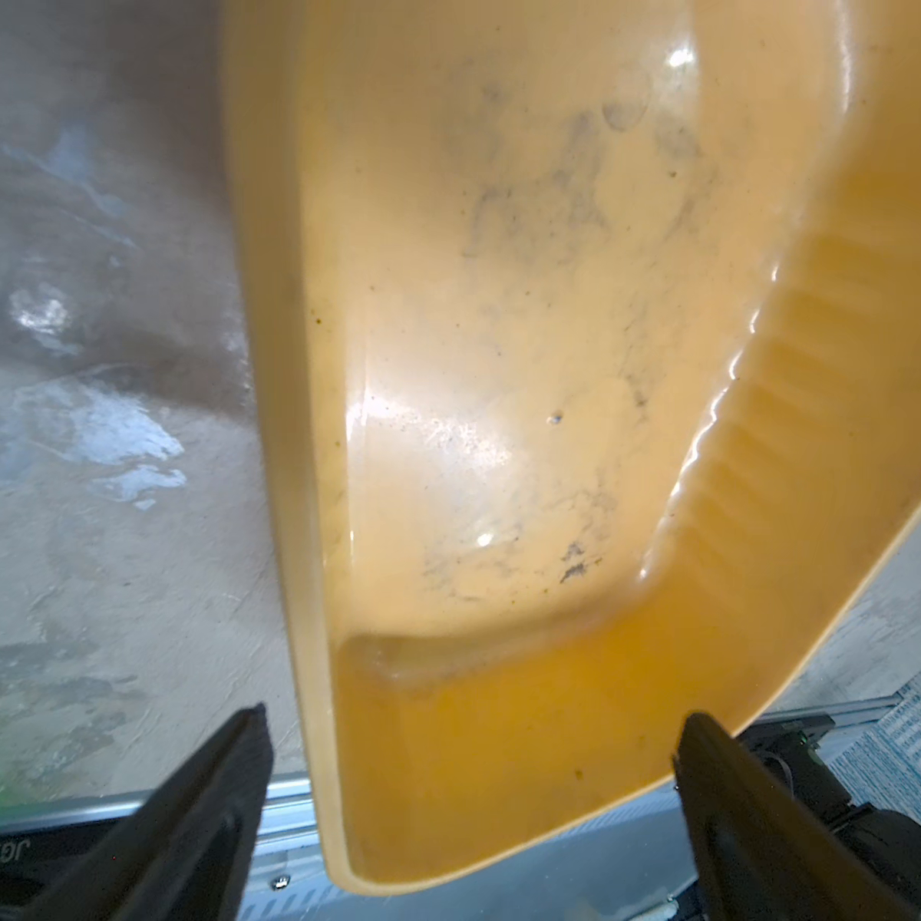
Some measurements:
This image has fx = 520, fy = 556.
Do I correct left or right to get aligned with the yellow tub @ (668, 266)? Right
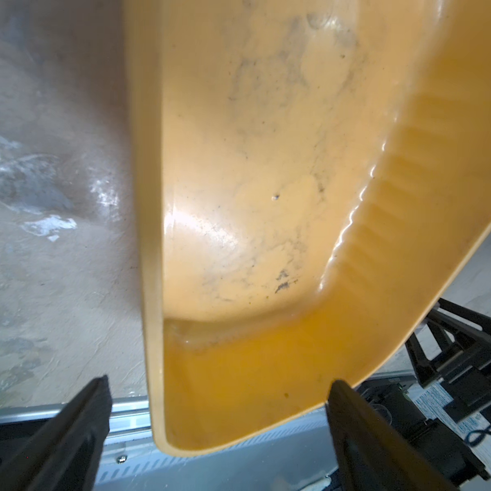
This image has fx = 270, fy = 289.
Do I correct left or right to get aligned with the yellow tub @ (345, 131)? Right
